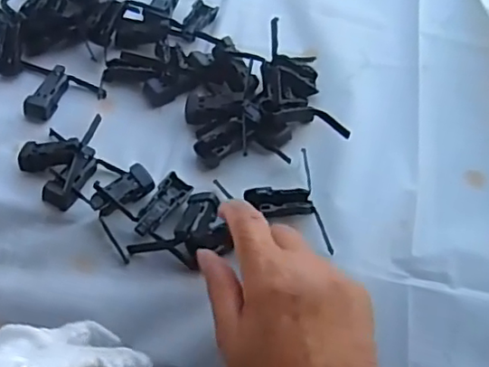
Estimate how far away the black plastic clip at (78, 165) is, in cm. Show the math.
Edge pixels: (101, 117), (42, 198)
Physical size ≈ 7.3 cm
Apparent size = √((101 - 42)² + (198 - 117)²) = 100 px
Focal length ≈ 590 px
Distance from the camera = focal length × physical size / apparent size = 590 × 7.3 / 100 = 43.1 cm
